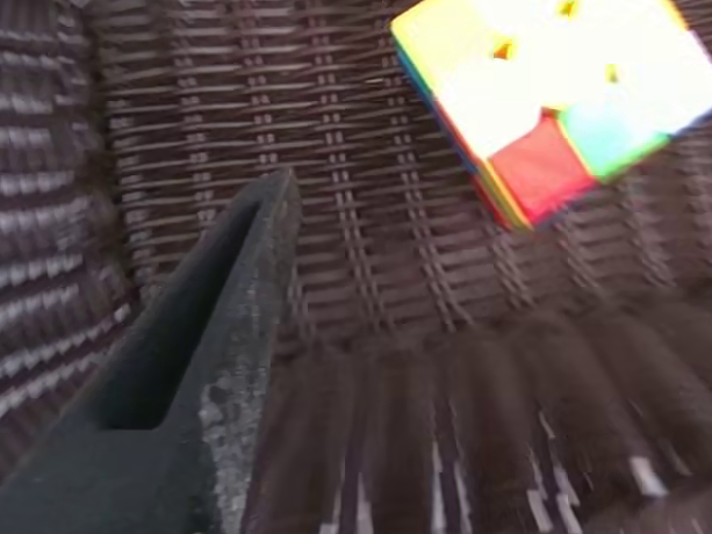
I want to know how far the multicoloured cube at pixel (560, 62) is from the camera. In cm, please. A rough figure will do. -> 17 centimeters or so.
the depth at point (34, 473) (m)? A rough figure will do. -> Depth: 0.08 meters.
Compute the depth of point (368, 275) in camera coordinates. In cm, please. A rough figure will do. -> Approximately 24 centimeters.
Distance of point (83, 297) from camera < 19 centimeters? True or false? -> False.
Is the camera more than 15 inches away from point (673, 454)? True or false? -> False.
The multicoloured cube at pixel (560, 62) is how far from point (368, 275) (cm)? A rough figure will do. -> Looks like 10 centimeters.
